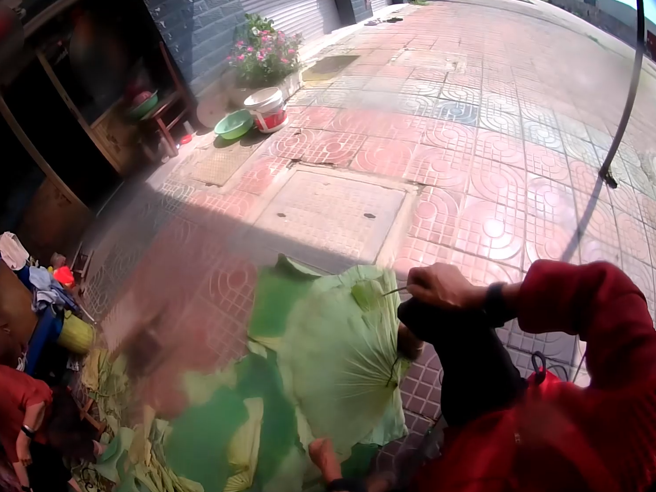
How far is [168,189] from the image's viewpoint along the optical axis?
6.175 ft

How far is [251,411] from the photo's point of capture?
756 mm

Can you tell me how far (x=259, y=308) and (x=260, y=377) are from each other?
29.8 centimetres

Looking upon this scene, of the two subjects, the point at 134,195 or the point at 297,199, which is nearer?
the point at 297,199

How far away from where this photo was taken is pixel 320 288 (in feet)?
3.36

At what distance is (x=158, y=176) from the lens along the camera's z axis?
204.3 centimetres

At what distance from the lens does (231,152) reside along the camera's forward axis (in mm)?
1915

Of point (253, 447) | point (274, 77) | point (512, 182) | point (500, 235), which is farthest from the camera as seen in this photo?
point (274, 77)

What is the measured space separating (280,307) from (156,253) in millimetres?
1018

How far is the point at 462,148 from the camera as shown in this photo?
1.37 metres

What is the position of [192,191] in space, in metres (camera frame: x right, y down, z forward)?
(-0.977, -0.393, 1.749)

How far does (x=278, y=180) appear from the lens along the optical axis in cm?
155.1

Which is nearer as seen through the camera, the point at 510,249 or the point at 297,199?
the point at 510,249

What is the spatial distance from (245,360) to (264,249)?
52.7 centimetres

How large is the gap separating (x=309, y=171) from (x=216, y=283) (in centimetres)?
80.3

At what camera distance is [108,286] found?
56.40 inches

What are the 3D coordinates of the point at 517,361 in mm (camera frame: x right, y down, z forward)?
(700, 426, 745)

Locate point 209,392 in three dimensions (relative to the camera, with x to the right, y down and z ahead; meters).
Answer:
(-0.465, 0.582, 0.880)

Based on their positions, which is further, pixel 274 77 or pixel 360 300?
pixel 274 77

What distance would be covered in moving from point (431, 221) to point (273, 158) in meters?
1.09

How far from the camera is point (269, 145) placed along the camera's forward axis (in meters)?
1.81

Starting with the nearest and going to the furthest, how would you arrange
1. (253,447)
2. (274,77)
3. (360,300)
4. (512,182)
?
(253,447) → (360,300) → (512,182) → (274,77)

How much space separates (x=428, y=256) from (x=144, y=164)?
100.63 inches
